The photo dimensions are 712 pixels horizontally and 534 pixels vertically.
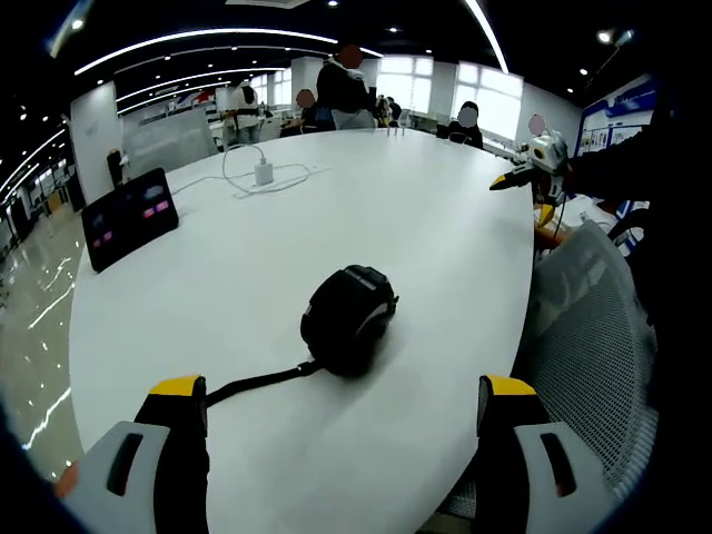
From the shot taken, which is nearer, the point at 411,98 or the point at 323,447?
the point at 323,447

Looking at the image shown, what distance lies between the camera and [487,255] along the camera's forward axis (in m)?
0.370

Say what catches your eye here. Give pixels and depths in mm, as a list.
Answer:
- tape measure (348, 315): 166 mm

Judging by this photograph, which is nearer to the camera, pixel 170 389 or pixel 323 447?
pixel 170 389

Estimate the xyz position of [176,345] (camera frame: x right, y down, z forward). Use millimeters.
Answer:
(-198, 84, 204)

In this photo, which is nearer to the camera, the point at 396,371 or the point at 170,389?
the point at 170,389

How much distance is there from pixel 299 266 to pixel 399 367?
18.7 centimetres

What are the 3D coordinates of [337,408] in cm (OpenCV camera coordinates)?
(-1.1, 12.0, 18.1)

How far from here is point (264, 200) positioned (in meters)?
0.476

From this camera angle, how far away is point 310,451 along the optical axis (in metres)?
0.149

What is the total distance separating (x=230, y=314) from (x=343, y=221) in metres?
0.251

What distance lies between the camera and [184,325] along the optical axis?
0.741ft

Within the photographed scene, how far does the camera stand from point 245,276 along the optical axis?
0.297 m

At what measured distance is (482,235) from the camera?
1.382 ft

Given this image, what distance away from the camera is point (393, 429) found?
16.6 centimetres

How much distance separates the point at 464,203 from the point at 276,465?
2.075 ft

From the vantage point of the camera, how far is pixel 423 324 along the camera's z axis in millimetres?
256

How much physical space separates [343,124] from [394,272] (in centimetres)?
144.1
